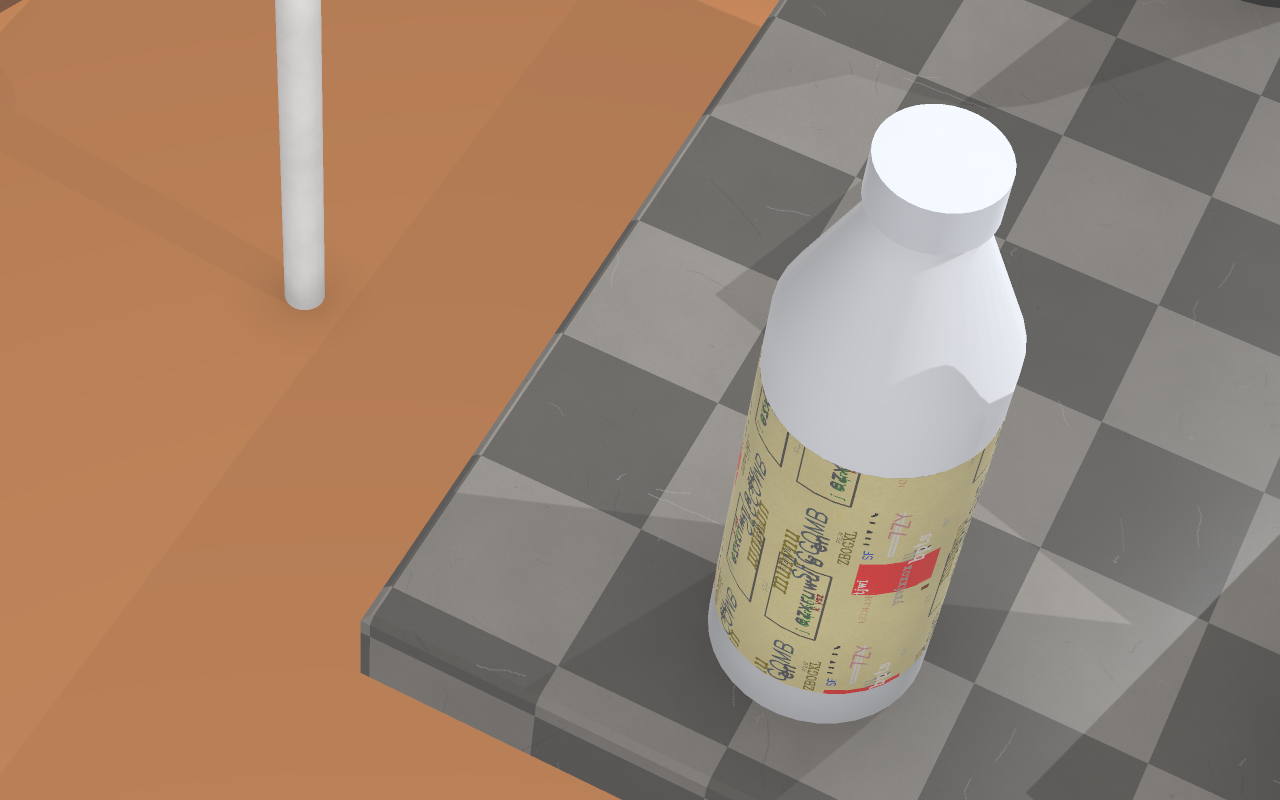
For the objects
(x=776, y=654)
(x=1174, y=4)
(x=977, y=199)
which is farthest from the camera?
(x=1174, y=4)

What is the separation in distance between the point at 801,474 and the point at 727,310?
160mm

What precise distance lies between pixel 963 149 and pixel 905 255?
0.081ft

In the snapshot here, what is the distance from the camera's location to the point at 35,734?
5.297 ft

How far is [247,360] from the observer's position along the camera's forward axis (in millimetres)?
1799

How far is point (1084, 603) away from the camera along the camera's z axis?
2.273 feet

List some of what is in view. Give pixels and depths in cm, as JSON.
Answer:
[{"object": "bottle", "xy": [871, 426], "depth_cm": 56.3}]

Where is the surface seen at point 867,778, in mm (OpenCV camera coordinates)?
(57, 95, 656)

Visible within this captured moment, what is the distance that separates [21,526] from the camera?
5.588ft

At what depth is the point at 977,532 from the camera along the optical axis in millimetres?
703

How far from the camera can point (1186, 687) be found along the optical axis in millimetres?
680

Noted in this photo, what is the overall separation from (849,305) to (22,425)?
128.1cm

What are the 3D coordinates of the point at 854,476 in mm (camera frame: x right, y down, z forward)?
(47, 17, 579)

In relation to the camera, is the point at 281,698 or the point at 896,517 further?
the point at 281,698

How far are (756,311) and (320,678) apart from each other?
0.964 m

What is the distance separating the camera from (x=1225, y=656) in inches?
27.04

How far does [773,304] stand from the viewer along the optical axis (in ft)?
1.899

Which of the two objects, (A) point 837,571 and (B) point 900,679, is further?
(B) point 900,679
